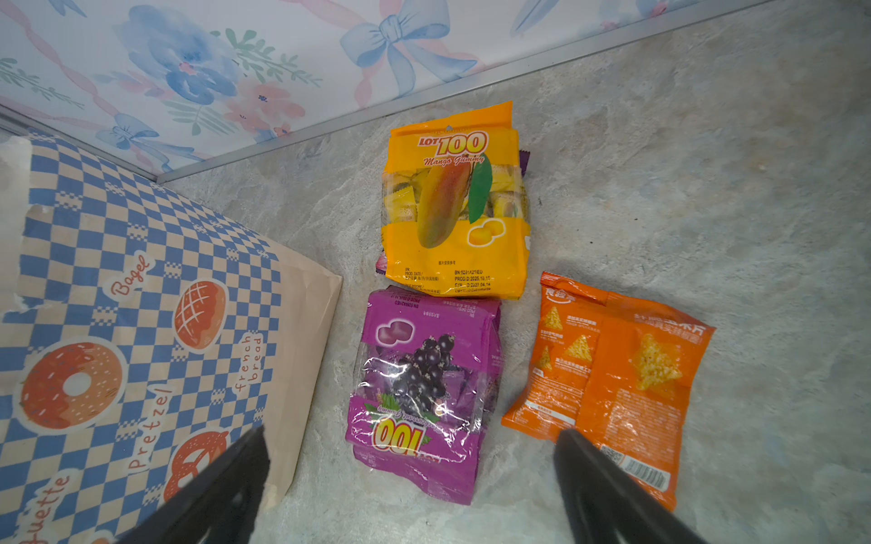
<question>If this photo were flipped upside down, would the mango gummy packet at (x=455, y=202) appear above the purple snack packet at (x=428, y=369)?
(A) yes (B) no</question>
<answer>B</answer>
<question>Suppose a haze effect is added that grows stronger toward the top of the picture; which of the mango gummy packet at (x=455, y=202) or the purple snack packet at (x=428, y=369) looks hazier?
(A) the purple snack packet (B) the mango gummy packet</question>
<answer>B</answer>
